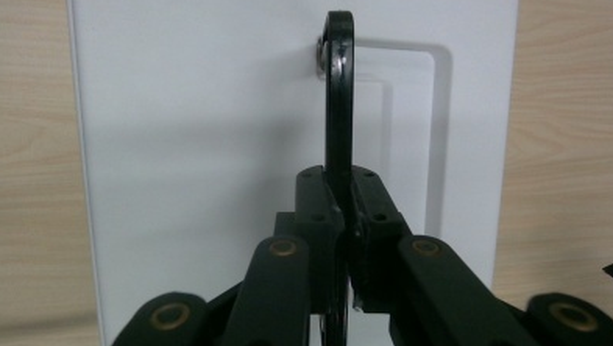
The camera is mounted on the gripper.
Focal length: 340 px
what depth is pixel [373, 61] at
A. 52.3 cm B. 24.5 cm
B.
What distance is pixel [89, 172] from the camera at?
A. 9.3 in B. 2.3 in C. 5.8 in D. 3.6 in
A.
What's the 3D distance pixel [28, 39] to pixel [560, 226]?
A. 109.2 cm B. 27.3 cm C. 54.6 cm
C.
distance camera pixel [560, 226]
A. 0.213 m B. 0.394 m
B.
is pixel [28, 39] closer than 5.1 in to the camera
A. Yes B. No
B.
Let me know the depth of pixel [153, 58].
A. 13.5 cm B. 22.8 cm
B.
